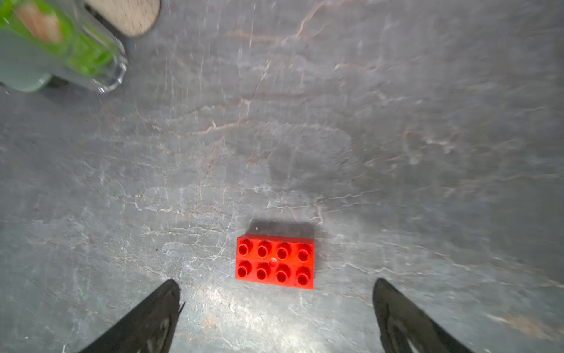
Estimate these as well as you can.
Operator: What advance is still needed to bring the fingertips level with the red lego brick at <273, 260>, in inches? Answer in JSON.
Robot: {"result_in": 2.1}
